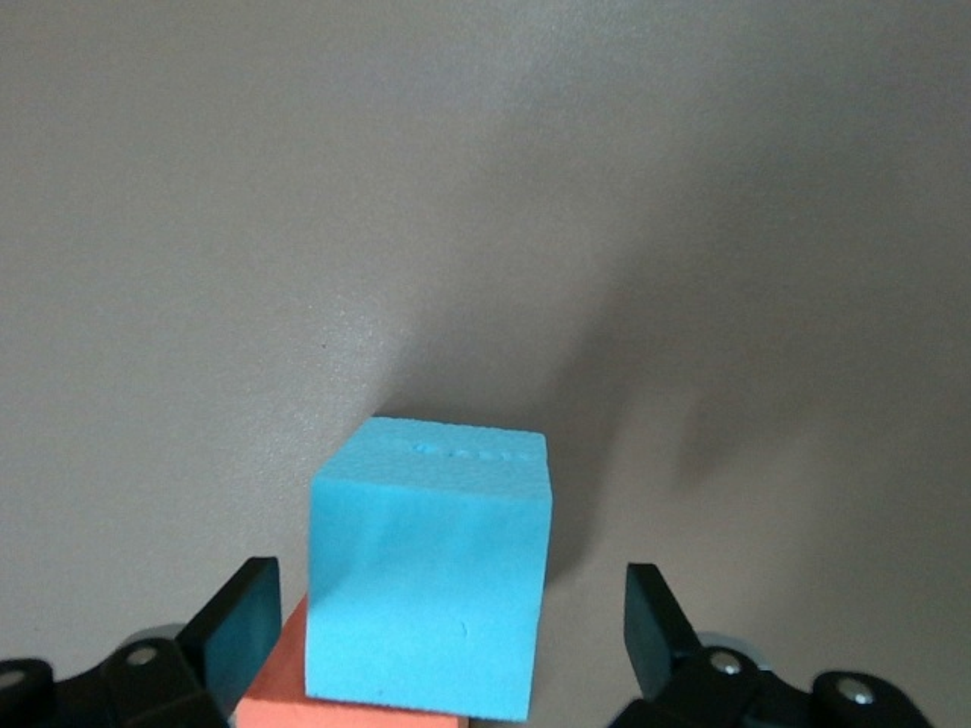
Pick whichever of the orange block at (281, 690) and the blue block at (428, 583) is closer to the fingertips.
blue block
